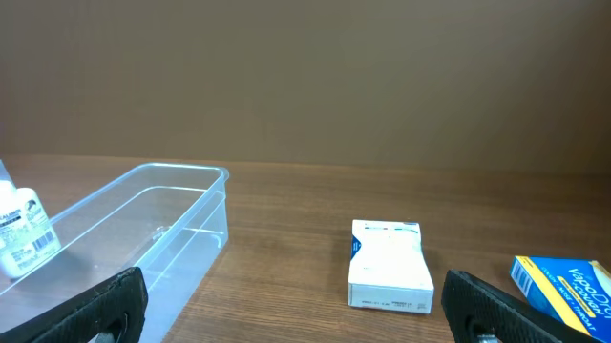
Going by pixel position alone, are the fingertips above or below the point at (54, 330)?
above
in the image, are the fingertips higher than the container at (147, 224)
no
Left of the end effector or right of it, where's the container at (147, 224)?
left
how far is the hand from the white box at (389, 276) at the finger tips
23.2 centimetres
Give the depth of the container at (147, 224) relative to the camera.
40.8 centimetres
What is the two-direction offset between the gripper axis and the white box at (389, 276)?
right by 8.3 centimetres, down by 14.7 centimetres
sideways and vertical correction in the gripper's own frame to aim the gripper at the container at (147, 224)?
left by 20.7 centimetres, down by 16.3 centimetres
